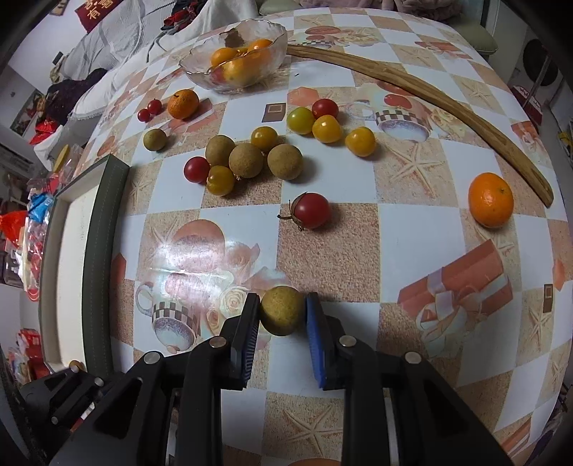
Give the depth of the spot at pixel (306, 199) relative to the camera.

The spot at pixel (306, 199) sits about 12.5 cm away.

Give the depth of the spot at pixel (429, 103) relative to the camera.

The spot at pixel (429, 103) sits about 14.0 cm away.

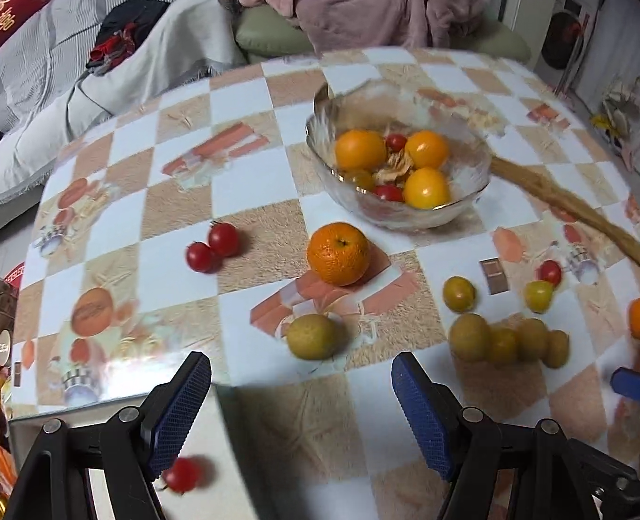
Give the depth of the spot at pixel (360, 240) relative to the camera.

The spot at pixel (360, 240) sits about 16.1 cm away.

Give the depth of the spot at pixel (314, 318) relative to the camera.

The spot at pixel (314, 318) sits about 14.8 cm away.

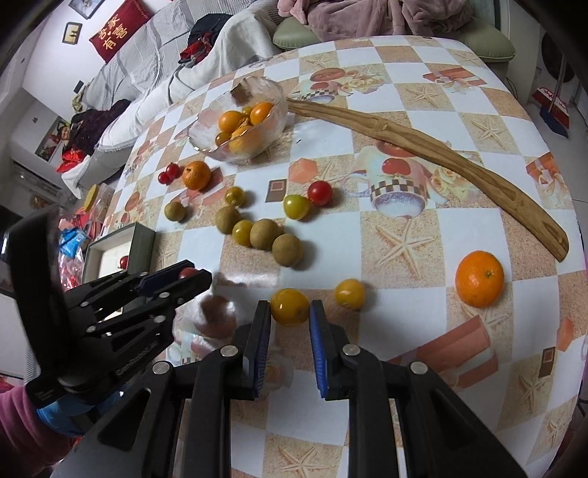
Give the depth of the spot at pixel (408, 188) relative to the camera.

The spot at pixel (408, 188) sits about 16.5 cm away.

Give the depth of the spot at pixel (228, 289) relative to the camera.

The spot at pixel (228, 289) sits about 19.9 cm away.

